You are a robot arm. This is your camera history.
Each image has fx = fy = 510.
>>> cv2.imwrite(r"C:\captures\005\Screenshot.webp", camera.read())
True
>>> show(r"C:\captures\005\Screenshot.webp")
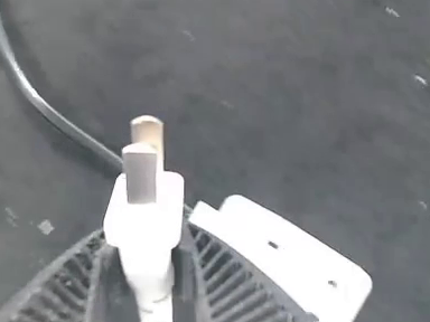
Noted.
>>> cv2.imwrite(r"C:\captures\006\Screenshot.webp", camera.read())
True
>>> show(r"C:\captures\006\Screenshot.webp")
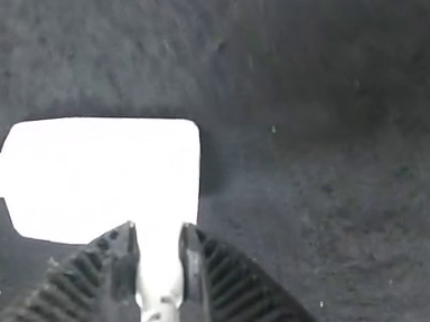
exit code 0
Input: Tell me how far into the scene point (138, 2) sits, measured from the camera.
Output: Roughly 11.4 cm.
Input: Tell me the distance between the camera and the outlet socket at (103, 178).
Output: Roughly 13.2 cm.
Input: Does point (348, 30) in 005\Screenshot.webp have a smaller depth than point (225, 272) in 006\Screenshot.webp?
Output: No.
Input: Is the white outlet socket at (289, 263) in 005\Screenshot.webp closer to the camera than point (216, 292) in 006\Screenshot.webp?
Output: No.
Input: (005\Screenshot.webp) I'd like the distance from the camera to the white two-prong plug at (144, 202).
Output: Roughly 11.1 cm.
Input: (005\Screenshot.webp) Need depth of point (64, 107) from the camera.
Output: Roughly 18.3 cm.
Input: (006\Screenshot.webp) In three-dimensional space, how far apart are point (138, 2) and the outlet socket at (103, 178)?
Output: Roughly 4.5 cm.
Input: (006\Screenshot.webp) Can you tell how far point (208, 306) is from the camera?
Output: Roughly 10.1 cm.
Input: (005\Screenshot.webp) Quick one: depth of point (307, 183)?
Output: Roughly 18.4 cm.
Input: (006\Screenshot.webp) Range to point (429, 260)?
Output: Roughly 17.0 cm.
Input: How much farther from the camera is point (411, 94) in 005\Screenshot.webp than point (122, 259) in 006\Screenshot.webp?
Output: 7.8 cm.
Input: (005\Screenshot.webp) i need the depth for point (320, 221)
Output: Roughly 18.1 cm.
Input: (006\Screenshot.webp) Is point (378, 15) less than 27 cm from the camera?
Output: Yes.
